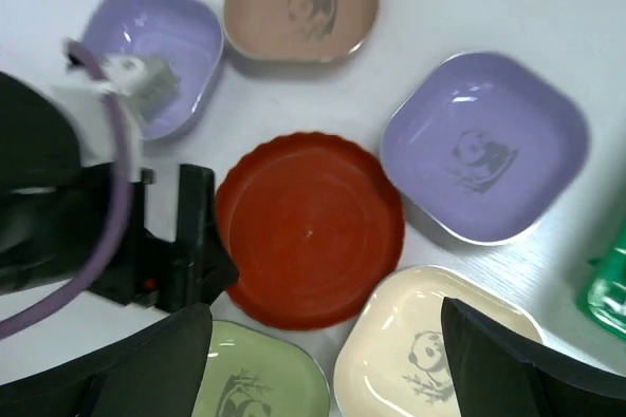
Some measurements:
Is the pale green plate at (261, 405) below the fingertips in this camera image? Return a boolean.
True.
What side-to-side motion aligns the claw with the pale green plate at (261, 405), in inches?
Left by 2.4 inches.
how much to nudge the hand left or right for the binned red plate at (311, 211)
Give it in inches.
Left by 0.8 inches.
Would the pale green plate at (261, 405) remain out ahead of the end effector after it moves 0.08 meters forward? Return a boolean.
False
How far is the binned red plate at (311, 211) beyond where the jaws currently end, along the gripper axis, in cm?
18.9 centimeters.
